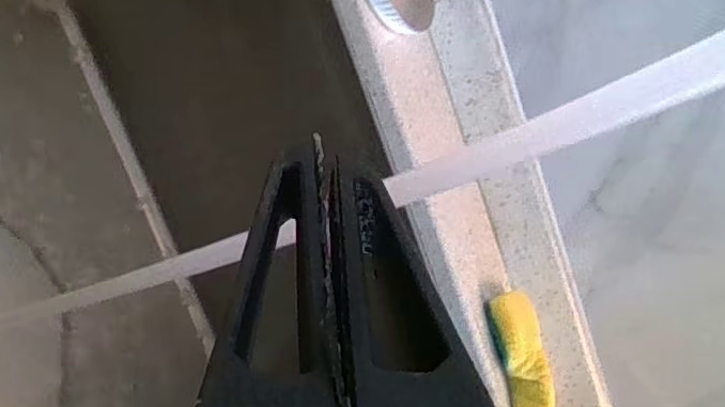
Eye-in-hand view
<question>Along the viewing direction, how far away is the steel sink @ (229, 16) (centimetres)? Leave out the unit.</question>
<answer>47.7</answer>
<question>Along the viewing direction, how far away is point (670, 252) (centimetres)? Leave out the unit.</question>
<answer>57.4</answer>
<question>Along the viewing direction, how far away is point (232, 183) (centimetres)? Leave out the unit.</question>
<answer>52.7</answer>
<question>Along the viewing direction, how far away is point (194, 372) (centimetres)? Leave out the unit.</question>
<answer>56.4</answer>
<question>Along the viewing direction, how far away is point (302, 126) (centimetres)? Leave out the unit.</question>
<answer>49.2</answer>
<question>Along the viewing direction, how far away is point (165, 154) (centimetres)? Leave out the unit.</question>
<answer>53.7</answer>
